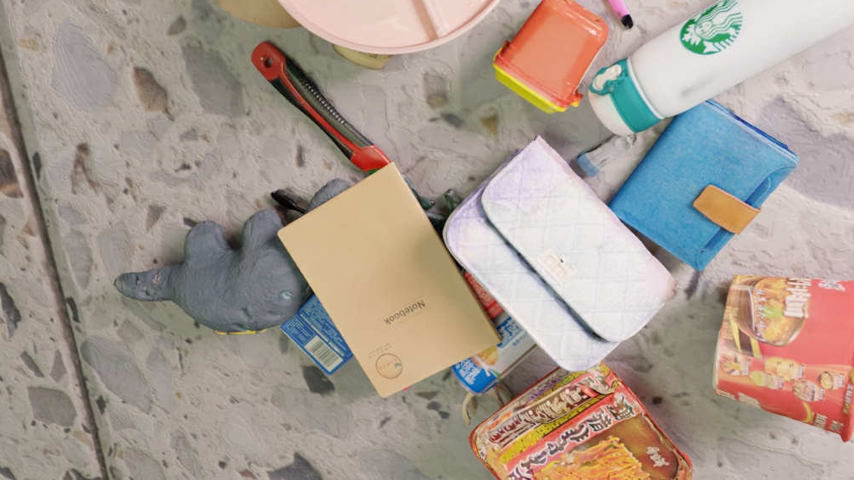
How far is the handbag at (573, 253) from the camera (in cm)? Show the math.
Edges: (483, 181), (632, 337)
True size: about 19.6 cm
Apparent size = sqrt((632 - 483)^2 + (337 - 181)^2) = 216 px
Focal length: about 780 px
Distance = focal length * true size / apparent size = 780 * 19.6 / 216 = 70.8 cm
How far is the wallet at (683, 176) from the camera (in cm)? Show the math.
Edges: (750, 124), (657, 244)
True size: about 13.4 cm
Apparent size = sqrt((750 - 657)^2 + (244 - 124)^2) = 152 px
Distance = focal length * true size / apparent size = 780 * 13.4 / 152 = 68.8 cm
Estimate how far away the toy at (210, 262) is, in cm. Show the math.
Edges: (115, 286), (349, 185)
True size: about 28.8 cm
Apparent size = sqrt((349 - 115)^2 + (286 - 185)^2) = 255 px
Distance = focal length * true size / apparent size = 780 * 28.8 / 255 = 88.1 cm
